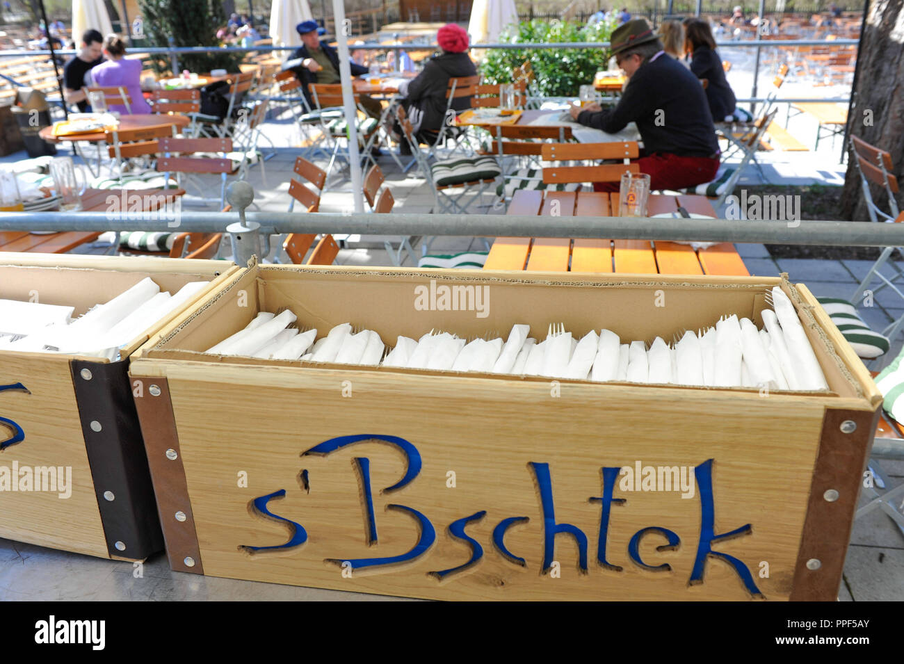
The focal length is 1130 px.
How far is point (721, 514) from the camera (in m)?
2.148
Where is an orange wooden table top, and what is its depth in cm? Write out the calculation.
Location: (608, 247)
Edge pixels: (496, 238), (737, 253)
Size in pixels = √((737 − 496)² + (253 − 238)²) = 241 px
Physical size ≈ 77.0 cm
Distance = focal length × physical size ÷ size in pixels = 1130 × 77.0 ÷ 241 = 361.0 cm
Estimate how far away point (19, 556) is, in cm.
248.0
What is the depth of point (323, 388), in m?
2.157
